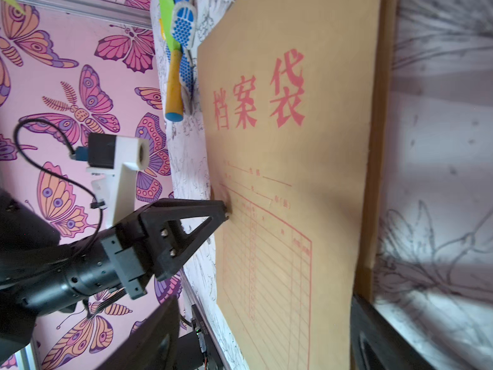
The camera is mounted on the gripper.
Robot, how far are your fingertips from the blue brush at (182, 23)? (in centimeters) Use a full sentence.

The straight-line distance between the gripper tips and the blue brush at (182, 23) is 31.1 cm.

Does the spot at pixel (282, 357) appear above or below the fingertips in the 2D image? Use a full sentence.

In the 2D image, the spot at pixel (282, 357) is below the fingertips.

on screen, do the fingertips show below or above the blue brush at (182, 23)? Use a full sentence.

In the photo, the fingertips are below the blue brush at (182, 23).

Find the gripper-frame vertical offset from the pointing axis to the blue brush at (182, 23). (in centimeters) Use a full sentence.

In the gripper frame, the vertical correction needed to align with the blue brush at (182, 23) is 13.9 cm up.

